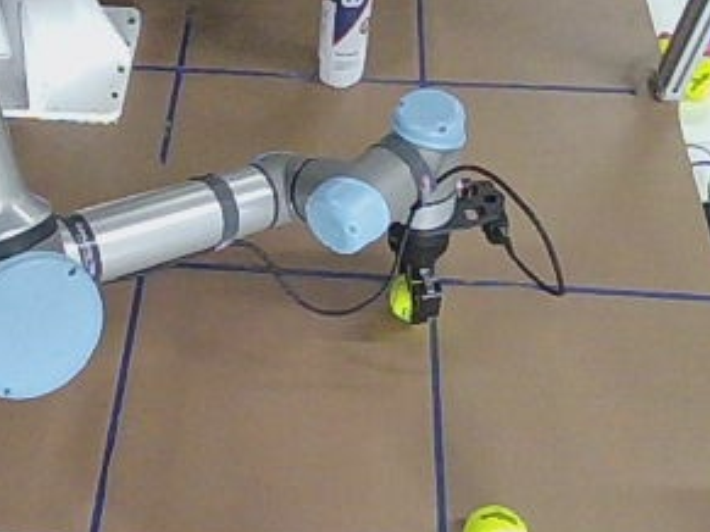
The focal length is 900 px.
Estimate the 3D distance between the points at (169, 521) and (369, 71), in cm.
80.6
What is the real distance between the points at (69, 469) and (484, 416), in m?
0.510
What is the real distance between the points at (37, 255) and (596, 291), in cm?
83.8
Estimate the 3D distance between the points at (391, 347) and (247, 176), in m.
0.339
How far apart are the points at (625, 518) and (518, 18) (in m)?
0.902
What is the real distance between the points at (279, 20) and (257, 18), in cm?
3.8
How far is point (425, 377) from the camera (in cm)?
114.9
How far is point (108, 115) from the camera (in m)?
1.408
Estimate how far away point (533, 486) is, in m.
1.062
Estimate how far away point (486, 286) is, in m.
1.228
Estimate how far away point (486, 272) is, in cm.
124.8
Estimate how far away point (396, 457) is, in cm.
108.5
